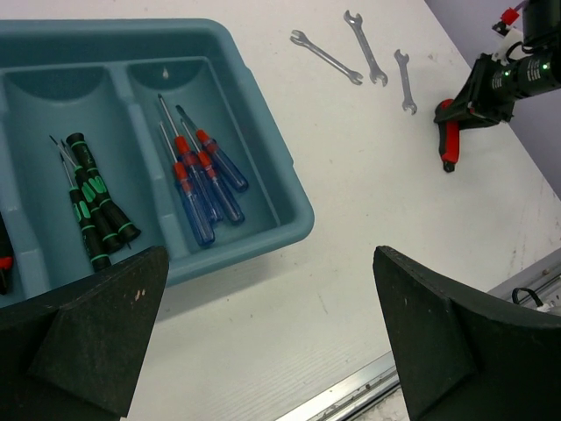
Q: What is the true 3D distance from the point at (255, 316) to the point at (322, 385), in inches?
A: 4.2 inches
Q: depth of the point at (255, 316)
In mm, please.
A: 388 millimetres
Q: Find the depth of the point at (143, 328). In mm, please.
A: 125 millimetres
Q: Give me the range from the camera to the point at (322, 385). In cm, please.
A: 38.3 centimetres
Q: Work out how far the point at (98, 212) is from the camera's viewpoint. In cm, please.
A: 35.6 centimetres
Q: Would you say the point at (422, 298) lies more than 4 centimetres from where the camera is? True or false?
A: True
